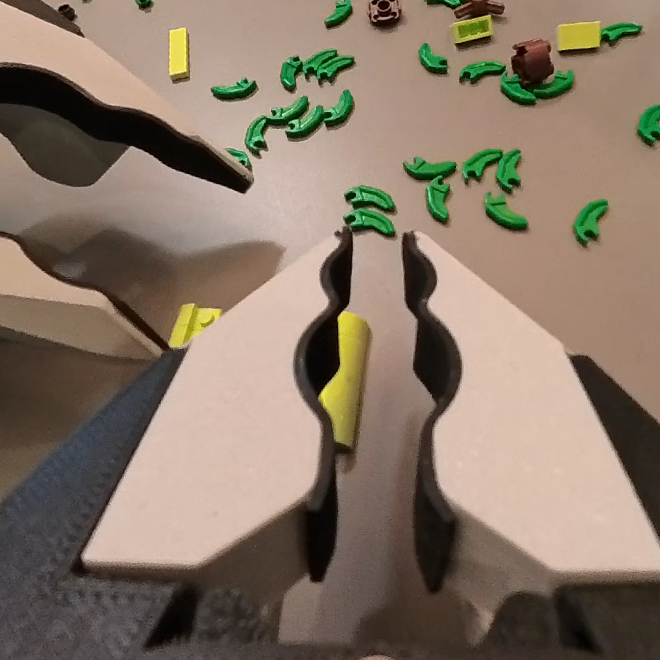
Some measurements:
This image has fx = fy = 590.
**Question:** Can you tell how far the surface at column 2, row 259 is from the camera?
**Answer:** 0.150 meters

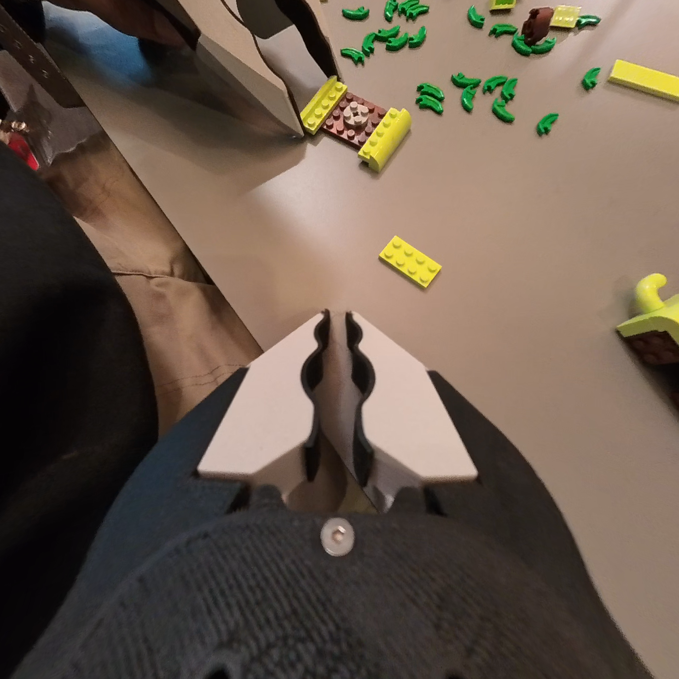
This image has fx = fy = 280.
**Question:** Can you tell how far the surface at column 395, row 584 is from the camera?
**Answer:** 0.044 meters

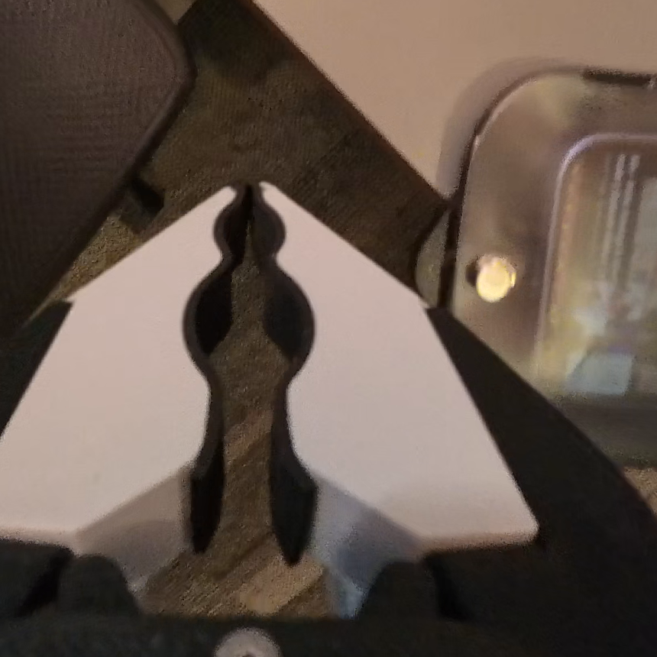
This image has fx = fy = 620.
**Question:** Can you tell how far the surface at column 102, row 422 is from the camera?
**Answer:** 0.075 meters

